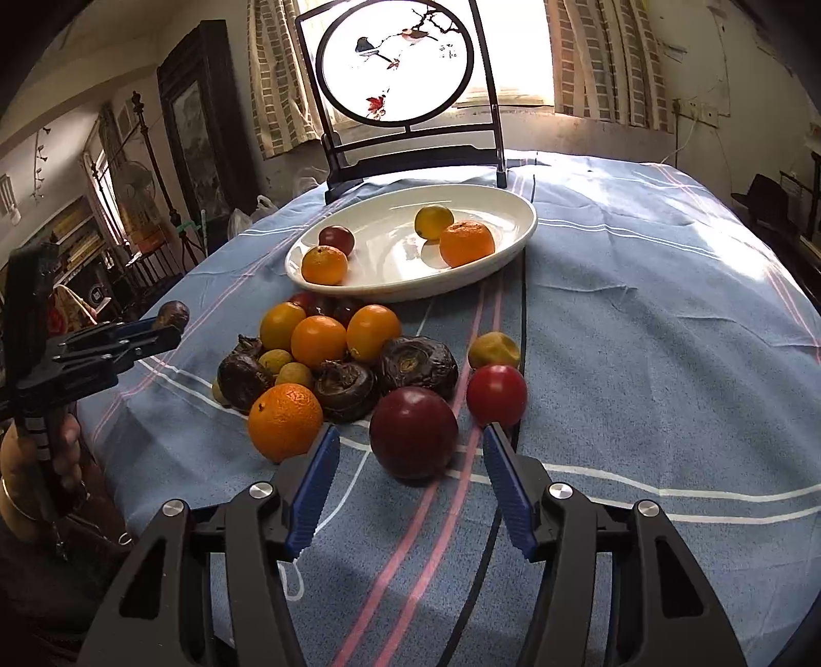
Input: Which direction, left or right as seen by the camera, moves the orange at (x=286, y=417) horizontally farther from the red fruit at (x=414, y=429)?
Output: Left
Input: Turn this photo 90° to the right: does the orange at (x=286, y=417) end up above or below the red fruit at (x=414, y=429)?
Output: Above
